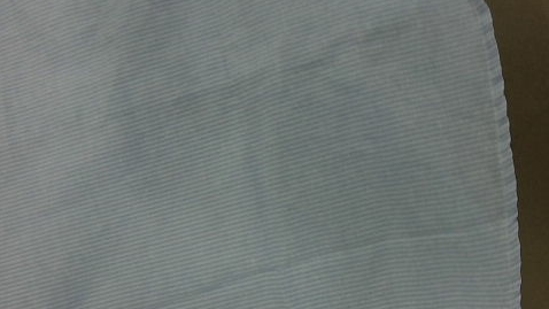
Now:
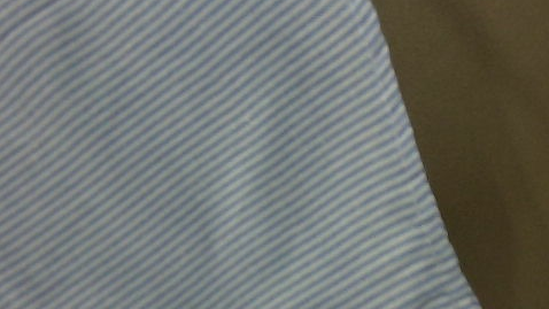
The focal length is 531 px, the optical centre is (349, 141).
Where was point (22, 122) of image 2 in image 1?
[337, 275]
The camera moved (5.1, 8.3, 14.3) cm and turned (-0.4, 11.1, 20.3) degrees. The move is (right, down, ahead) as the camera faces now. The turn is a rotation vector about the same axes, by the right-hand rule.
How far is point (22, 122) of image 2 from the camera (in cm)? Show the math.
In image 1: (337, 275)
Lens distortion: small
Corrected for the turn = (337, 275) rotated by (0.4, -11.1, -20.3) degrees = (282, 287)
Shift in x = 282 - 22 = 260 px
Pixels from centre = 282 - 349 = -67 px
Depth = (focal length × move right - pixels from centre × move ahead) / shift = (531 × 5.1 - (-67) × 14.3) / 260 = (2708.1 - (-958.1)) / 260 = 3666.2 / 260 = 14.1 cm
